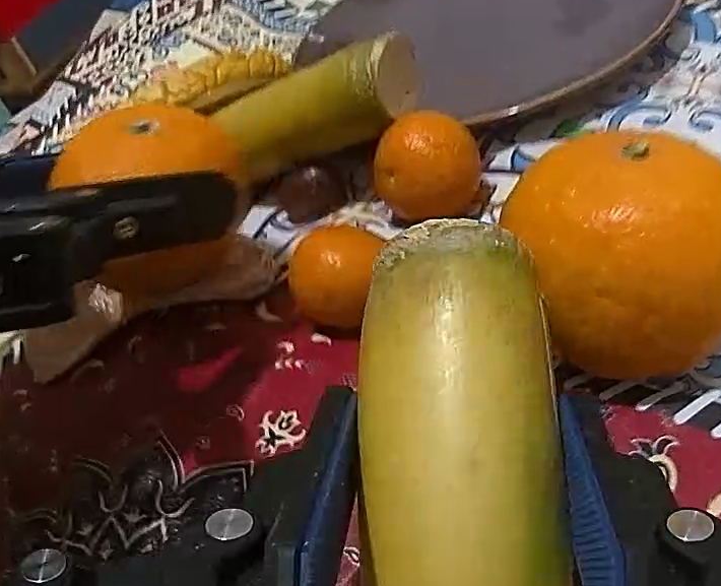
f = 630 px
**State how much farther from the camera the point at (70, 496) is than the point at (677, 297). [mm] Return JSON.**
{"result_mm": 51}

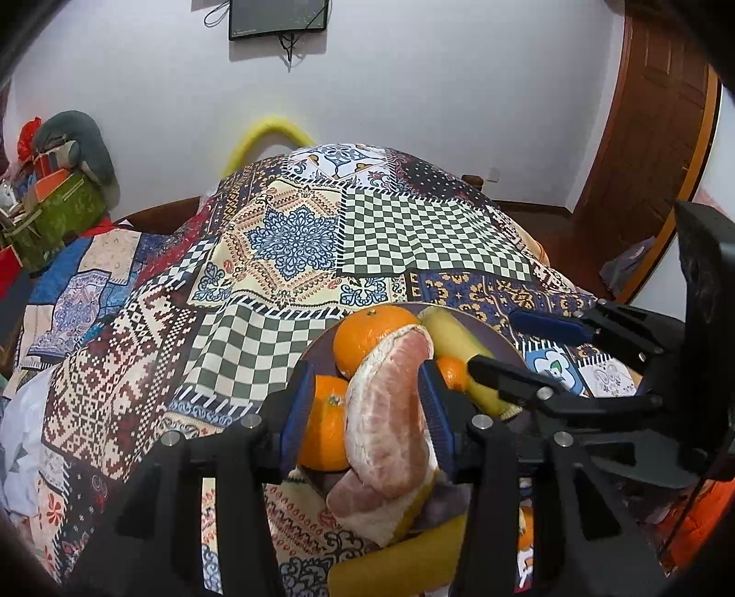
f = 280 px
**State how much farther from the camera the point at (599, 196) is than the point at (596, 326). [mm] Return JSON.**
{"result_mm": 1292}

